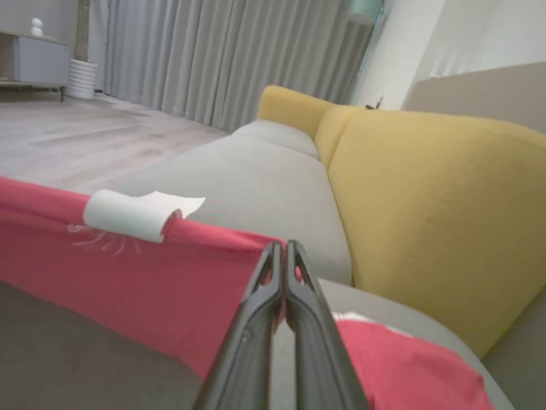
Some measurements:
### What distance separates the surface at (331, 19) from the camera? Answer in a sentence.
The surface at (331, 19) is at a depth of 3.23 m.

### Camera distance of the surface at (66, 156)? Answer in a sentence.
In camera coordinates, the surface at (66, 156) has a depth of 1.52 m.

### How far is the surface at (404, 64) from where the picture was taken? Answer in a sentence.
The surface at (404, 64) is at a depth of 1.83 m.

### Depth to the surface at (187, 33), please. Answer in a sentence.
Along the camera's viewing axis, the surface at (187, 33) is 3.38 m out.

